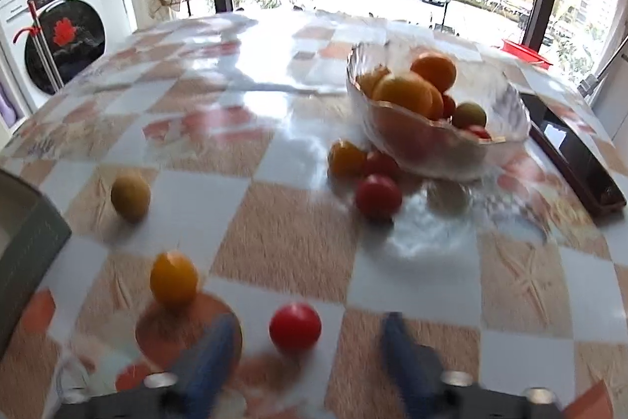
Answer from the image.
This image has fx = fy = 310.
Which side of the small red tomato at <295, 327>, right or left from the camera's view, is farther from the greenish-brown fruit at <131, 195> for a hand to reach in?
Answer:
right
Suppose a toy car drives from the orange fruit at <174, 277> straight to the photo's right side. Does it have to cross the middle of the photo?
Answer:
yes
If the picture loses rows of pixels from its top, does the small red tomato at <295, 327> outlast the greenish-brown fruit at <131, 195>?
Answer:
yes
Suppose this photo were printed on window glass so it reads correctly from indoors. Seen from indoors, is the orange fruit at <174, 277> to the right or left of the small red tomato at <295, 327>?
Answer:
left
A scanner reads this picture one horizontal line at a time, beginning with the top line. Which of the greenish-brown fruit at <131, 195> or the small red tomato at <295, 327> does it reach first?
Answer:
the greenish-brown fruit
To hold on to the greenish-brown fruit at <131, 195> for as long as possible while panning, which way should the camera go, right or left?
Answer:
left
